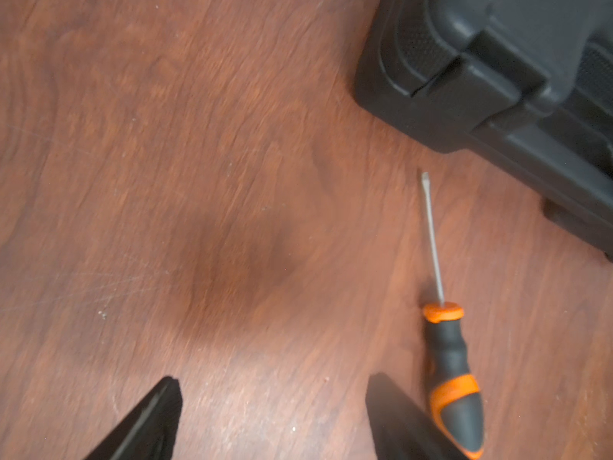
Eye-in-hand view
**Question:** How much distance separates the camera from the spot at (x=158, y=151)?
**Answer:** ~11.9 cm

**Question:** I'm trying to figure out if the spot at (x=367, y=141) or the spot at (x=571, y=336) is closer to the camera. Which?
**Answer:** the spot at (x=367, y=141)

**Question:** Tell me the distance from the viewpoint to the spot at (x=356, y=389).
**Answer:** ~15.3 cm

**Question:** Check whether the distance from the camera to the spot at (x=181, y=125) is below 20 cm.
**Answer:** yes

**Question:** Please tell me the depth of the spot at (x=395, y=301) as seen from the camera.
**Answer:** ~16.3 cm

